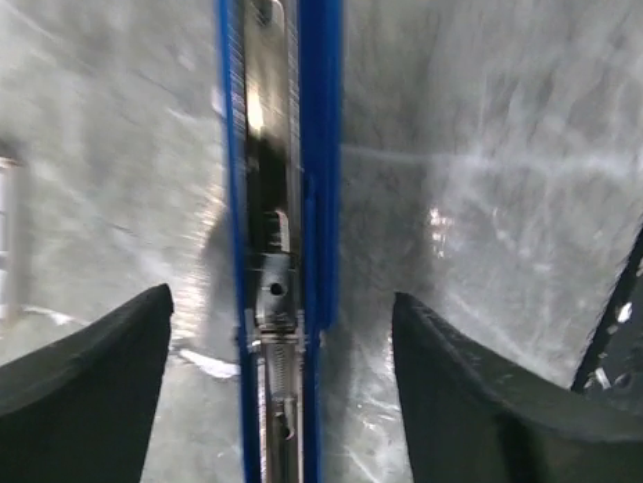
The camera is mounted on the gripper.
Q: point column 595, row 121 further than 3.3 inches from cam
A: yes
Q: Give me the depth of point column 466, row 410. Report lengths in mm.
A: approximately 81 millimeters
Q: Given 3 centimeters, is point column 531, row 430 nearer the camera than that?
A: no
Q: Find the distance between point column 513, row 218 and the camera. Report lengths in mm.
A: approximately 168 millimeters
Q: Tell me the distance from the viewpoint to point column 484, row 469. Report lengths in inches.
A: approximately 2.9 inches
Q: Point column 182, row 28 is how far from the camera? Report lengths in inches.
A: approximately 6.2 inches
